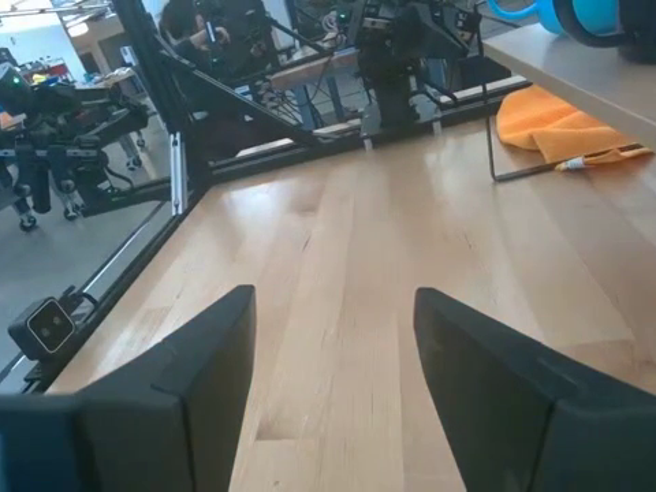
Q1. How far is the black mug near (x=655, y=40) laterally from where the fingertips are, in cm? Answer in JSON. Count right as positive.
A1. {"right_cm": 17.1}

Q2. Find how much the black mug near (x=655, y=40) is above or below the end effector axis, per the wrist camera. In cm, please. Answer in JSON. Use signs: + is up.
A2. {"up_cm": 7.6}

